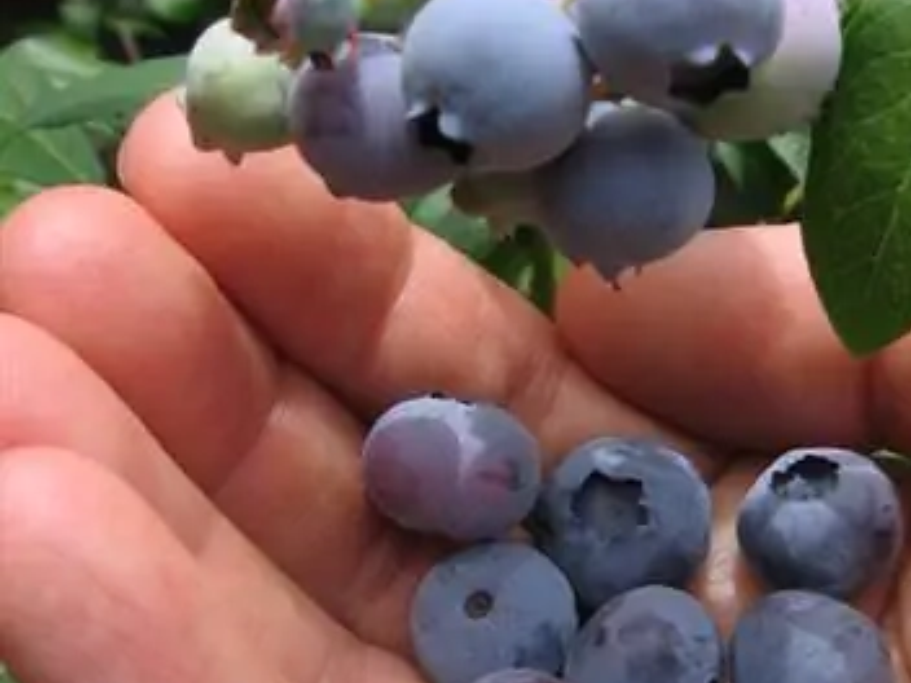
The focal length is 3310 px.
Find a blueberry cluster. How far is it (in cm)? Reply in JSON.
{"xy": [531, 29], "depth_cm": 25.7}
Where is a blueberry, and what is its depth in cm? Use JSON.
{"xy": [679, 9], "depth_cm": 25.5}
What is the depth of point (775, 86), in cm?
27.2
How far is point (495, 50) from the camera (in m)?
0.255
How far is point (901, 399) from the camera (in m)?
0.374
